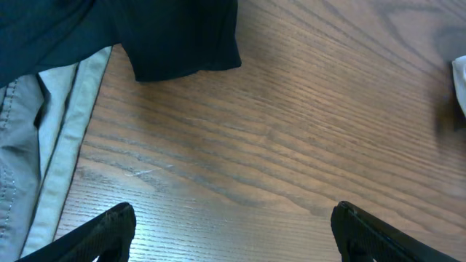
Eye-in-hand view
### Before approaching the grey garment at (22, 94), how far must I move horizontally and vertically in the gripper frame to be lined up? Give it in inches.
left 5.5 inches, up 1.0 inches

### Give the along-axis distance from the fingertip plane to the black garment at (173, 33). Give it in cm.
roughly 12.5 centimeters

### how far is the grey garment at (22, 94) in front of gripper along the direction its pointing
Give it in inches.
roughly 3.1 inches

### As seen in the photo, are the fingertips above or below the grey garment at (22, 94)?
below

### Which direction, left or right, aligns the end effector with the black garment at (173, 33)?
left

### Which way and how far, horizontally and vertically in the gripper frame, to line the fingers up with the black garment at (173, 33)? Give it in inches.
left 1.8 inches, up 2.4 inches

